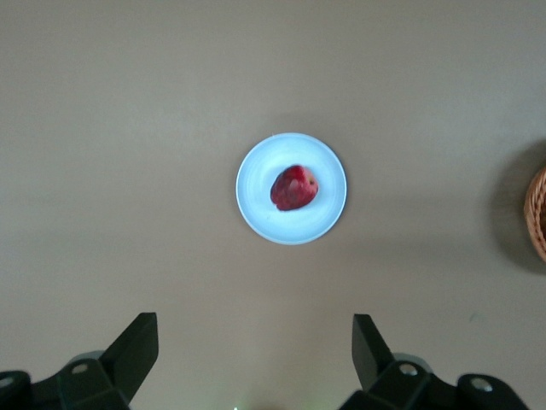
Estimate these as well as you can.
### With the gripper opened to 8 centimetres, will the blue plate at (296, 226) fit between the fingers?
no

